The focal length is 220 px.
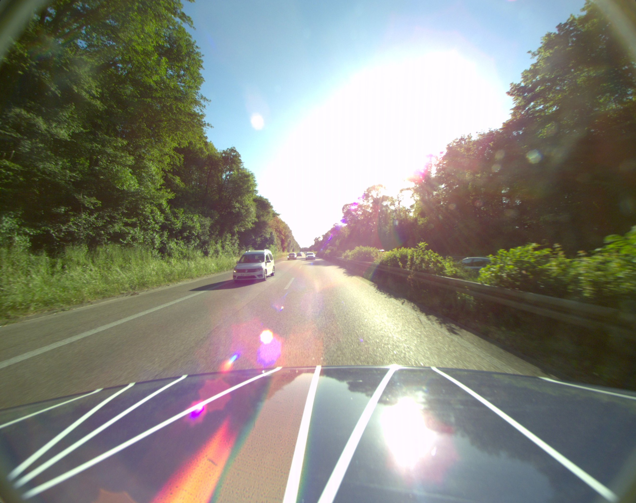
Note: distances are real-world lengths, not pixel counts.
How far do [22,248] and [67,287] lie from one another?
155 inches

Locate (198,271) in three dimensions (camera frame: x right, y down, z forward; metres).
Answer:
(-8.51, 1.25, 15.74)

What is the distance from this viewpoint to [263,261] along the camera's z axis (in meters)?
14.2

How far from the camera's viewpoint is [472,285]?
20.4ft

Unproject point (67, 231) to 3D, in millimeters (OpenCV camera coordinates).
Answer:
(-12550, -1093, 11143)

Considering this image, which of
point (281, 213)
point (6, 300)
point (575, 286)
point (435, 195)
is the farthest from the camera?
point (281, 213)

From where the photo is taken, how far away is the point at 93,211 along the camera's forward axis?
1381cm

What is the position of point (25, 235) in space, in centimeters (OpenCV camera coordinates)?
(-1241, -79, 945)

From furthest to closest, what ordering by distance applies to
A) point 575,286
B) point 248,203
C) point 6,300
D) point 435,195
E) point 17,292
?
point 435,195, point 248,203, point 17,292, point 6,300, point 575,286

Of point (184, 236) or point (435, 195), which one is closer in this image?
point (184, 236)

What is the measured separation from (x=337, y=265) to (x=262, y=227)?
25.7 metres

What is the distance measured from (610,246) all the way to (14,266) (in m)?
32.1

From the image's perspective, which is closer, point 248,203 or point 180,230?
point 180,230

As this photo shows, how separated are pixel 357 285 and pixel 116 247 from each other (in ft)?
47.7

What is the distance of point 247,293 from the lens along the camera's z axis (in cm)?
962

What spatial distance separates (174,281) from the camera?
12.8 metres

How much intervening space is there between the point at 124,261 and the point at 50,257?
112 inches

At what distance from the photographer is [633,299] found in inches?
102

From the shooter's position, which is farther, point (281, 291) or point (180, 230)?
point (180, 230)

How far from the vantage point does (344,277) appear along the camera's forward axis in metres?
13.5

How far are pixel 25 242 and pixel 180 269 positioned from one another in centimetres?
653

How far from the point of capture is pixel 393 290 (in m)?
8.66

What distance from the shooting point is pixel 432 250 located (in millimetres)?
37033
